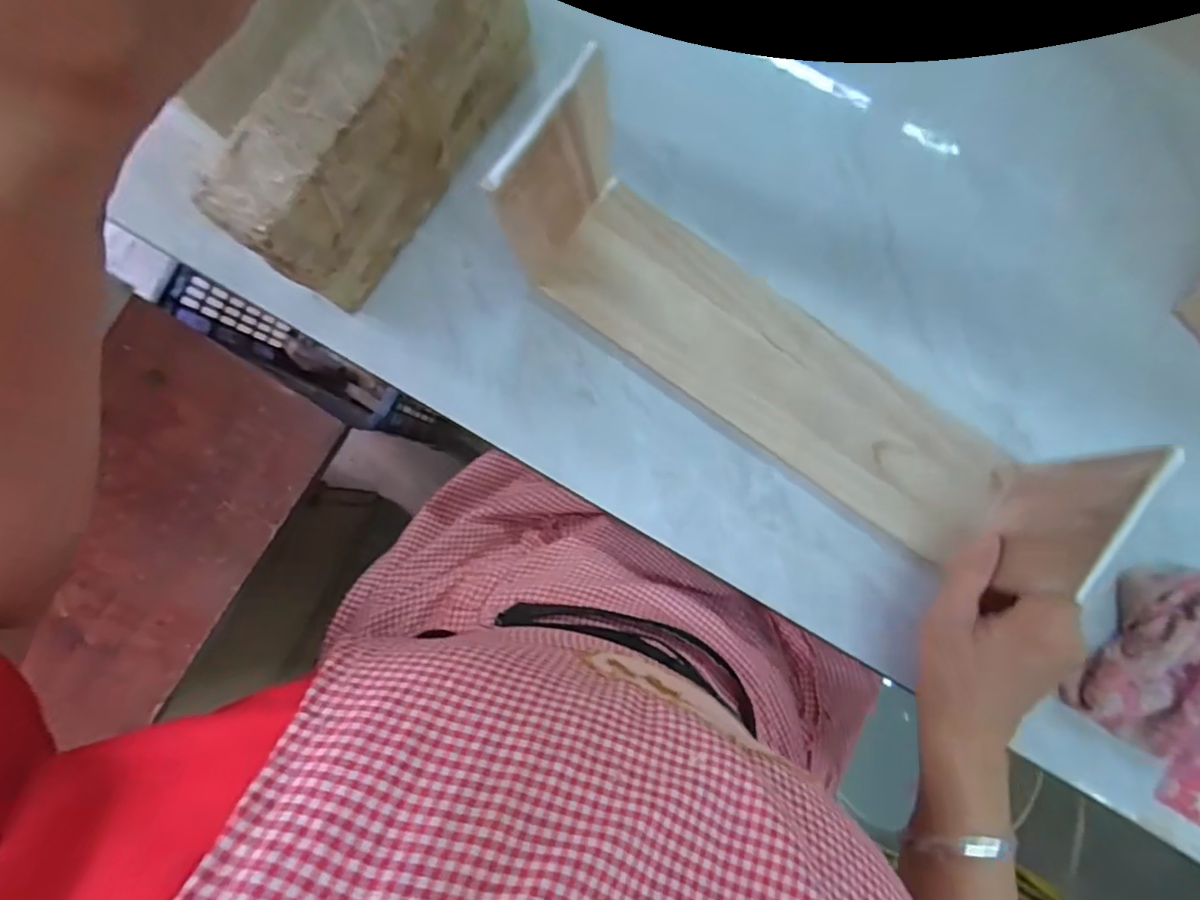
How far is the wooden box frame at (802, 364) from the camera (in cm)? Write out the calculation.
Endpoints: (516, 136), (1114, 553)
Real size: about 40.8 cm
Size in the image = sqrt((1114 - 516)^2 + (553 - 136)^2) = 729 px
Focal length: about 590 px
Depth = focal length * real size / size in the image = 590 * 40.8 / 729 = 33.0 cm
